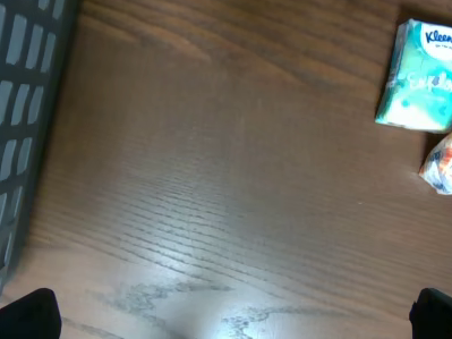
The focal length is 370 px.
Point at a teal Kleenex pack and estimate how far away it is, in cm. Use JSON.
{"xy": [434, 45], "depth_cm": 25.6}
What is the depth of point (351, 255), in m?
0.311
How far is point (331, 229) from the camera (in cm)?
30.8
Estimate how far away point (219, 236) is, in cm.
31.0
